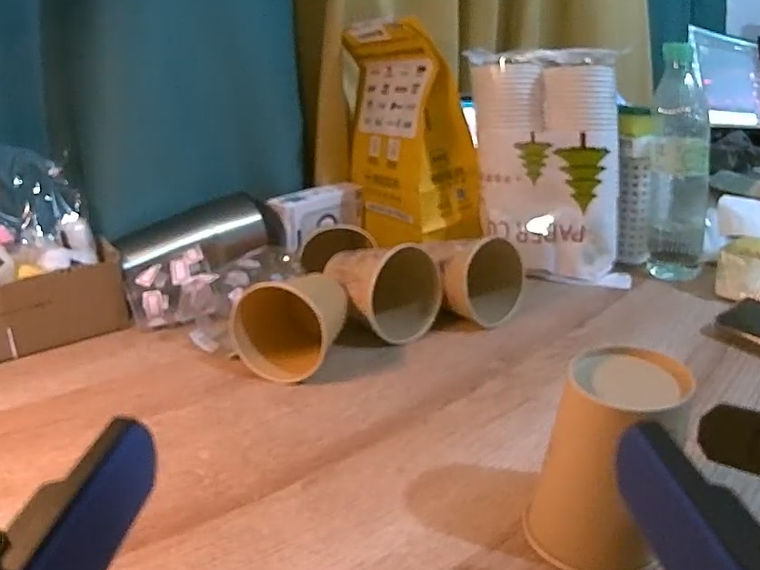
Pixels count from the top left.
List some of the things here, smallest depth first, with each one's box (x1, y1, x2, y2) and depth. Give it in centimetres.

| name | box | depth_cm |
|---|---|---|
| brown paper cup | [230, 275, 348, 383] | 40.0 |
| white plush toy | [38, 246, 76, 272] | 42.7 |
| brown paper cup | [326, 244, 443, 345] | 46.2 |
| clear plastic bottle | [646, 43, 710, 281] | 46.8 |
| brown paper cup | [422, 236, 525, 328] | 47.0 |
| paper cup pack | [467, 50, 620, 282] | 49.4 |
| brown paper cup | [298, 225, 375, 274] | 50.0 |
| silver metal tumbler | [114, 193, 278, 284] | 52.1 |
| paper cup pack | [344, 16, 481, 247] | 55.4 |
| cardboard box | [266, 183, 363, 252] | 58.7 |

